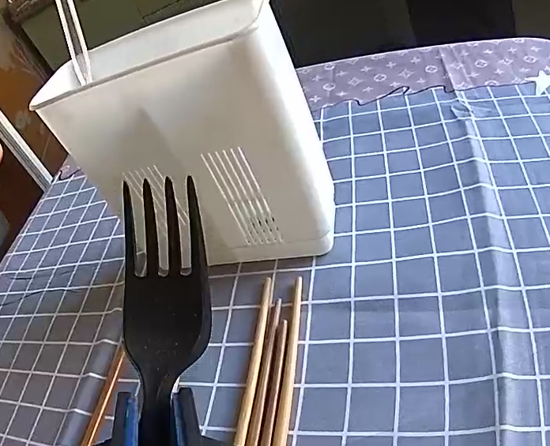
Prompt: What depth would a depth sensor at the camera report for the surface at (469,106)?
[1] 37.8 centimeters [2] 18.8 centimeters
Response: [1] 37.8 centimeters

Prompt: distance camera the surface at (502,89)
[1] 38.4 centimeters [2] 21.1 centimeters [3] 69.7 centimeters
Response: [1] 38.4 centimeters

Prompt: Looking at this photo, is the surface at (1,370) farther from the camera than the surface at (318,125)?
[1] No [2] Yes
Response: [1] No

